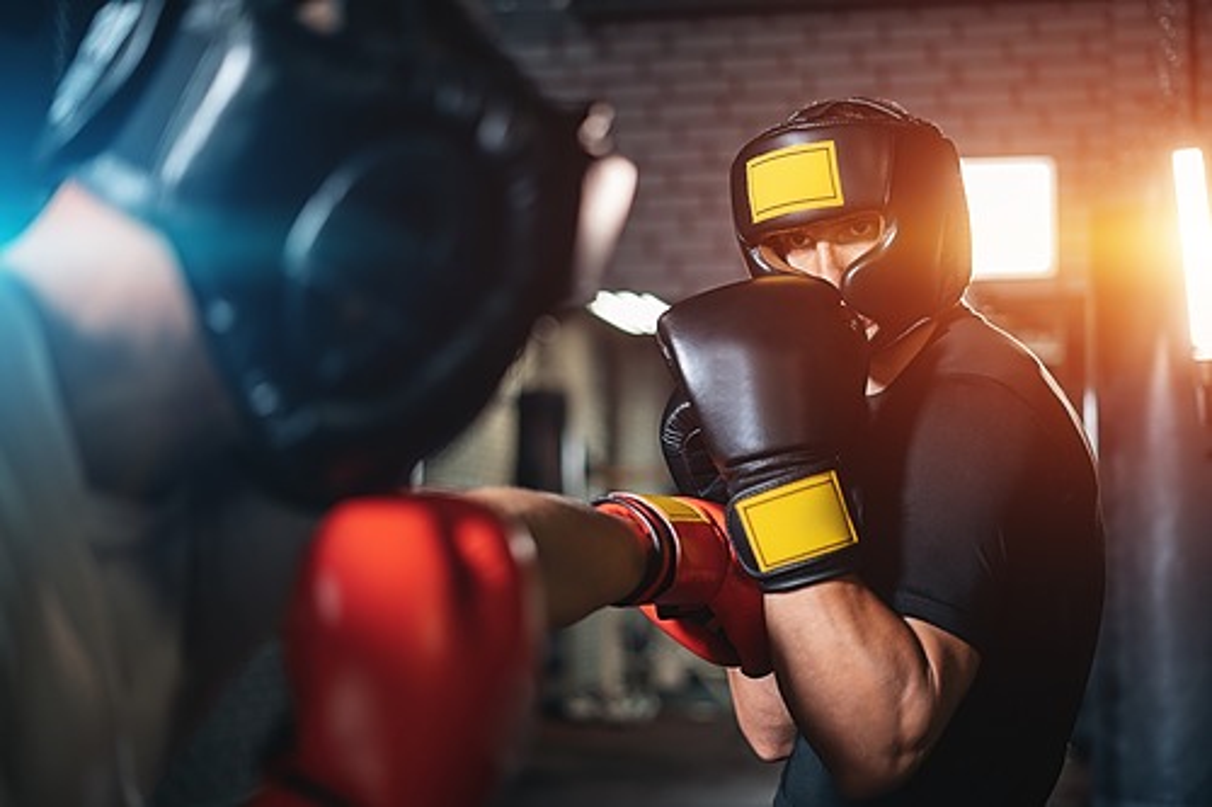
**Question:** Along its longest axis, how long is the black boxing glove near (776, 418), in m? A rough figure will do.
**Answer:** 0.3 m

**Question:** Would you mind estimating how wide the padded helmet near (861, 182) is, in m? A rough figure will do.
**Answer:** 0.2 m

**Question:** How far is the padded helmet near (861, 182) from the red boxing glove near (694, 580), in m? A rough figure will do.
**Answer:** 0.5 m

